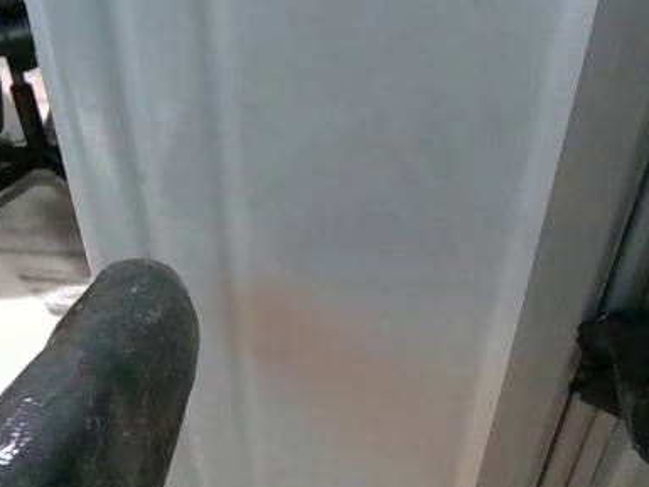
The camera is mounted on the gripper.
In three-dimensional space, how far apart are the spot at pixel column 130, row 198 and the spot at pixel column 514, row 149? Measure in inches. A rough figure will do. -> around 3 inches
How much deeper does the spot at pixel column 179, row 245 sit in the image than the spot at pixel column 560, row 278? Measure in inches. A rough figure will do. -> around 1 inch
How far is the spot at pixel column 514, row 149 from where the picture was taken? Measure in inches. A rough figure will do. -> around 4 inches
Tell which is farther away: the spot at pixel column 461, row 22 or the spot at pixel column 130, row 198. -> the spot at pixel column 130, row 198
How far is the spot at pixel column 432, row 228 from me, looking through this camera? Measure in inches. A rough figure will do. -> around 4 inches
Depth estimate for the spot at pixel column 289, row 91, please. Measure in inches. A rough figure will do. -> around 4 inches
